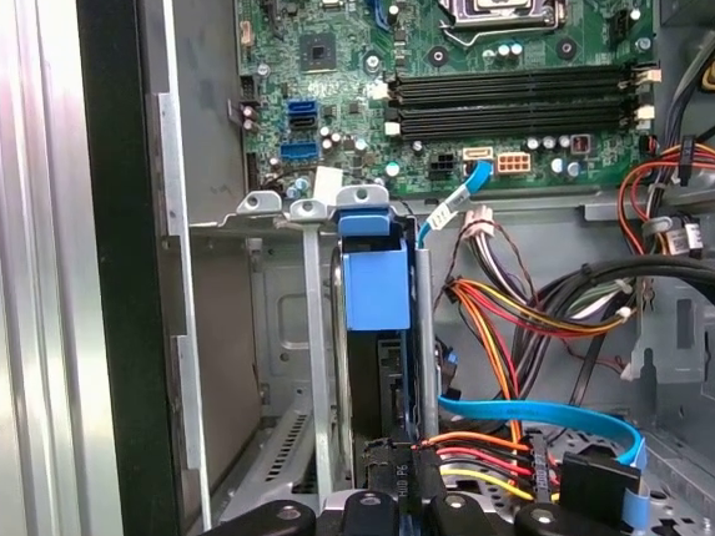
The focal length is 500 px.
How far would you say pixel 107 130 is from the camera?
151mm

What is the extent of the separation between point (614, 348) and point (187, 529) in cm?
27.1

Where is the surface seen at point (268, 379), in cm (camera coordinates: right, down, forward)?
(-5.8, 7.4, 32.4)

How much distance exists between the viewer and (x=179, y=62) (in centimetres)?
22.5

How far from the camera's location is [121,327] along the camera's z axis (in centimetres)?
15.3

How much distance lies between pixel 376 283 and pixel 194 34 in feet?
0.550

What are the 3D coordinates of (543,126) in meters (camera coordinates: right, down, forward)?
(0.109, -0.083, 0.289)

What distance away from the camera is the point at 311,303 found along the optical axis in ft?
0.556

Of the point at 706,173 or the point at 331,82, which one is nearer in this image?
the point at 706,173

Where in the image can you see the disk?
(376, 289)

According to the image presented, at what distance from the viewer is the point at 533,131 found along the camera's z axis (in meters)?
0.290

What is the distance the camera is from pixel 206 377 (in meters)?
0.228

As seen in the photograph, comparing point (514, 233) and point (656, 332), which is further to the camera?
point (514, 233)

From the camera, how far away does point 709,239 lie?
24.9 cm

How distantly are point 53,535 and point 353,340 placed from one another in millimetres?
319

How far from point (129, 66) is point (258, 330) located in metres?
0.202

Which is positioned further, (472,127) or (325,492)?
(472,127)

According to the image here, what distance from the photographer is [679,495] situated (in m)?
0.217
